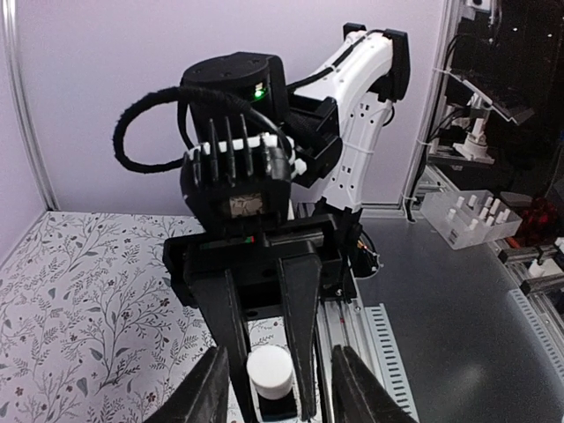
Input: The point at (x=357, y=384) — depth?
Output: 66 mm.
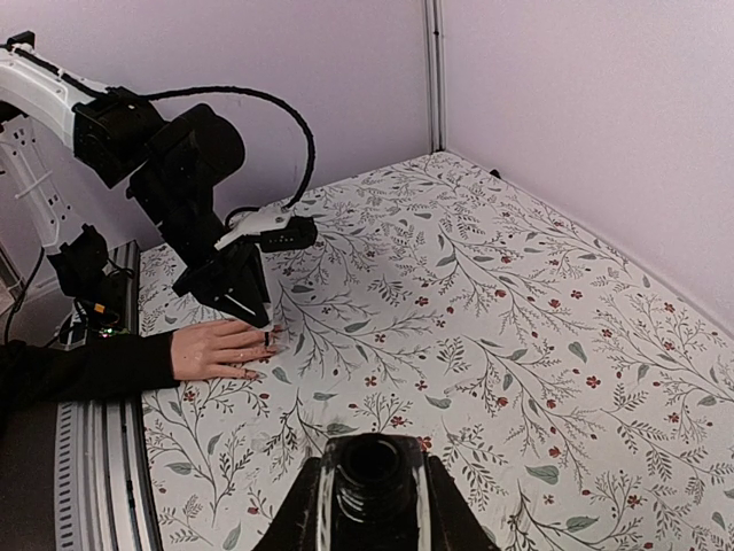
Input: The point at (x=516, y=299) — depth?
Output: 483 mm.
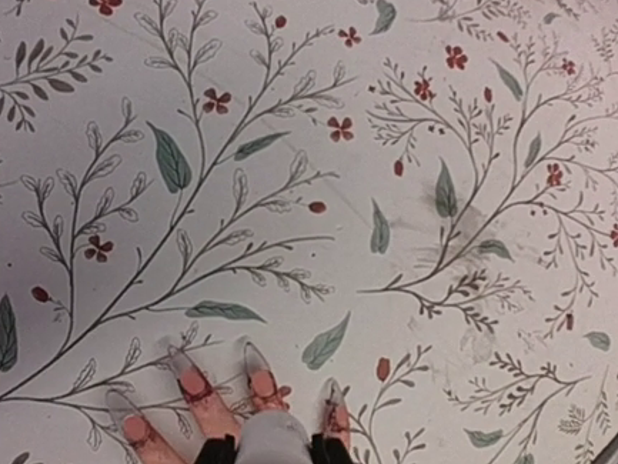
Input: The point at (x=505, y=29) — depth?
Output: 284 mm.
